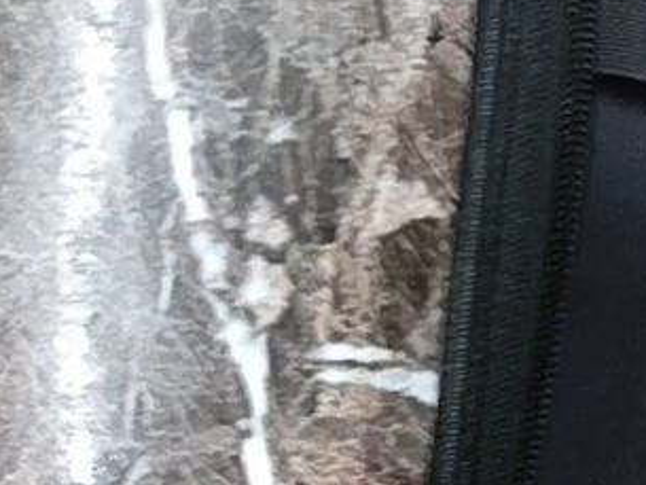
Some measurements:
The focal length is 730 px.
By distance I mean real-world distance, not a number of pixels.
- distance the point at (77,456) to the point at (195,121): 3.2 inches
- the point at (496,166) or the point at (195,121) nearer camera: the point at (496,166)
- the point at (310,134) observed depth: 6.0 inches
